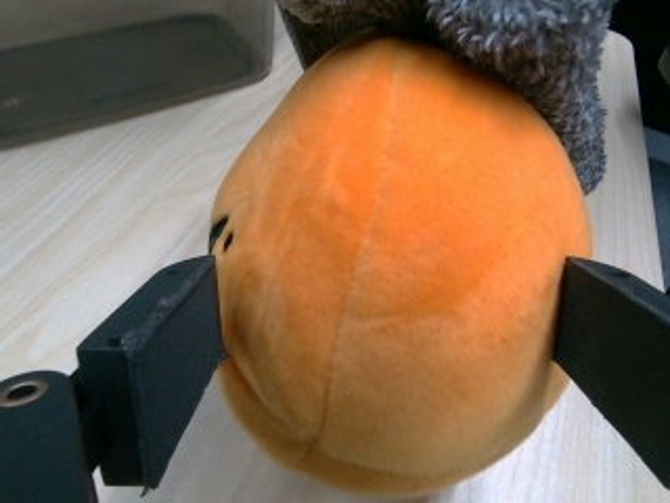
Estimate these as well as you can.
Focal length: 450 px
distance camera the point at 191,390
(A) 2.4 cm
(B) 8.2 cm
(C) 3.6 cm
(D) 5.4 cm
(B)

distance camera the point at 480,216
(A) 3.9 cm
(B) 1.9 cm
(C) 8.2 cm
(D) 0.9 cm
(C)

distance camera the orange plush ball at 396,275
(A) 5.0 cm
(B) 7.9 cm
(B)

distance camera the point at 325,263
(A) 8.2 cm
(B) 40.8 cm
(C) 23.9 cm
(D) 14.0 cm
(A)

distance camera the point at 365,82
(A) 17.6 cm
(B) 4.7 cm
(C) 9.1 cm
(C)

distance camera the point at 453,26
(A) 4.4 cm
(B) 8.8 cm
(B)

